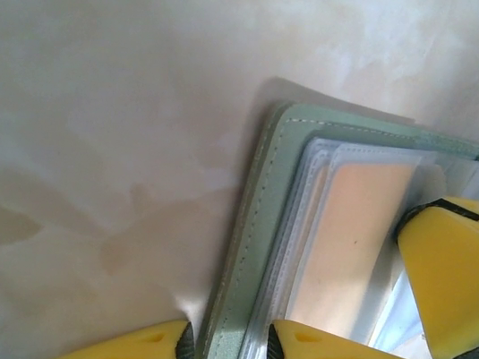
Select right or left: where is the orange-yellow credit card at (349, 240) relative to the green cover at (246, 258) in the photo?
(A) left (B) right

B

Moving 0.01 metres along the pointing direction, do the gripper's fingertips undershoot the orange-yellow credit card at (349, 240)?
(A) No (B) Yes

B

